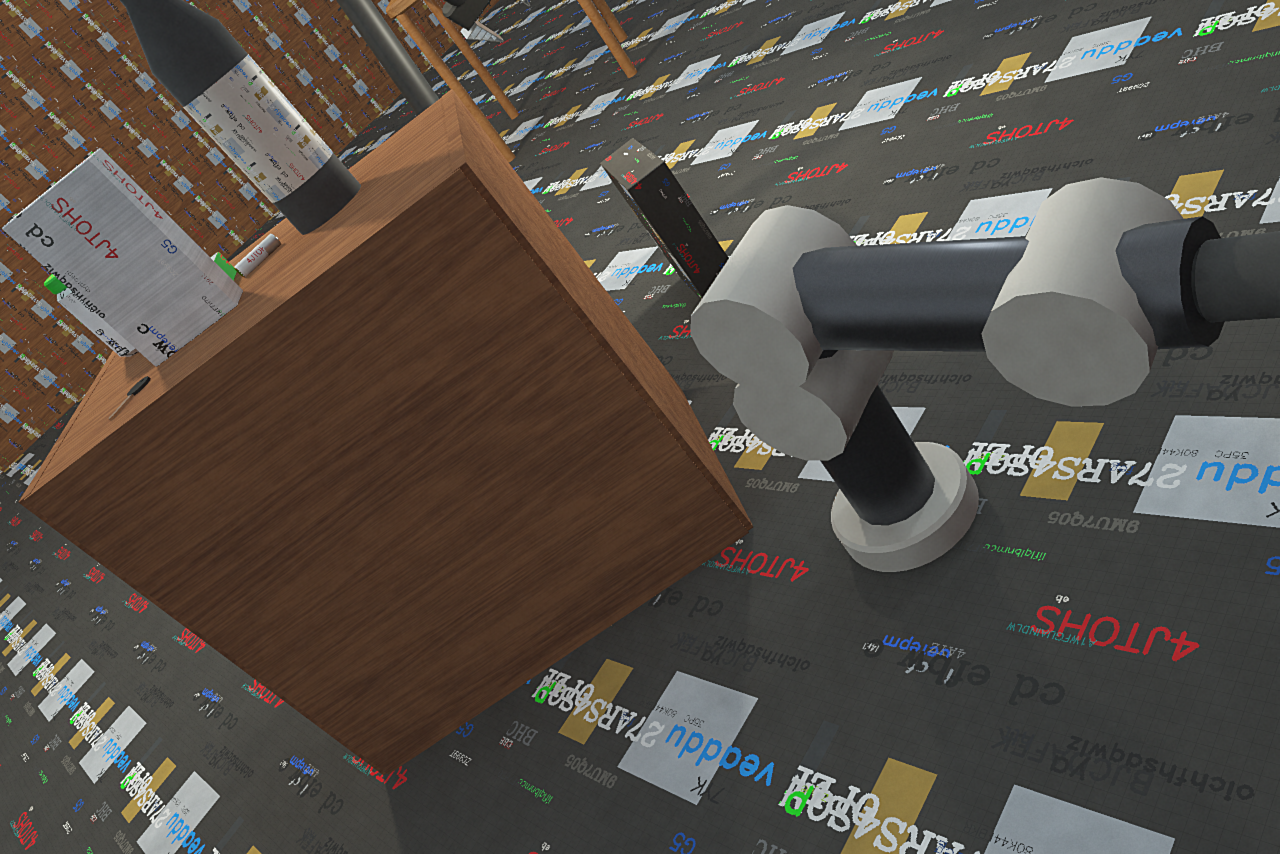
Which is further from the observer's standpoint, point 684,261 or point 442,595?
point 684,261

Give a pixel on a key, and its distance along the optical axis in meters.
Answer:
(131,394), 0.905 meters

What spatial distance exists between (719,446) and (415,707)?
0.440 metres

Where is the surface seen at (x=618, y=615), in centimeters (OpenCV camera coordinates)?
(-2.2, 19.6, 105.2)

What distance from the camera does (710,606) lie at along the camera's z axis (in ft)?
3.247

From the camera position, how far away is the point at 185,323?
3.030 feet

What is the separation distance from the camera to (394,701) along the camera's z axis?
104.9 cm

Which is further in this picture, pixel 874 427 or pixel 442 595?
pixel 442 595

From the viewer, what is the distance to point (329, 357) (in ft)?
2.815

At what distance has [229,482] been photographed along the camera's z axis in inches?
35.22

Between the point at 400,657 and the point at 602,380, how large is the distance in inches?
14.20

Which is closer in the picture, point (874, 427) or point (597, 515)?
point (874, 427)

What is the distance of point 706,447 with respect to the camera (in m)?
1.119

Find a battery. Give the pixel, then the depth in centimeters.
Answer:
[257,255], 99.7 centimeters

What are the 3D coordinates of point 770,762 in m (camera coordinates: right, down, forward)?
(0.106, 0.272, 0.818)

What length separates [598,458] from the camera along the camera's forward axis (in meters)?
0.957

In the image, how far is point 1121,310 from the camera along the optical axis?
57.7cm

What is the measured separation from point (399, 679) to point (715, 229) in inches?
34.74

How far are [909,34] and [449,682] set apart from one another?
1309mm
